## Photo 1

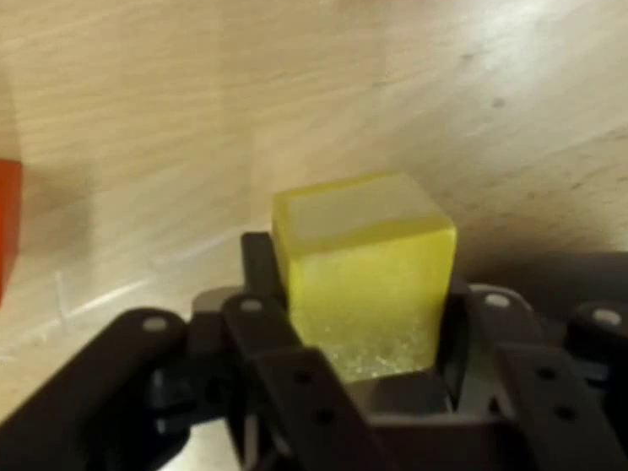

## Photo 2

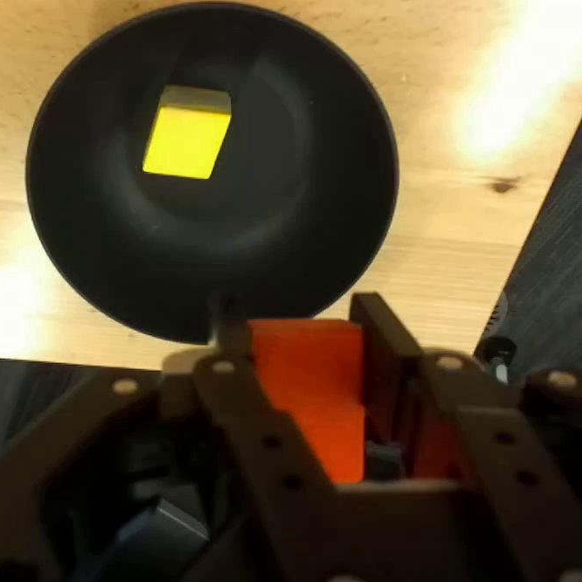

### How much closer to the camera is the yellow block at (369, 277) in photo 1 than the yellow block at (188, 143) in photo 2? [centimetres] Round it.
17 centimeters

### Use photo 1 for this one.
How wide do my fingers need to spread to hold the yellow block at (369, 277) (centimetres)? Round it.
around 4 centimeters

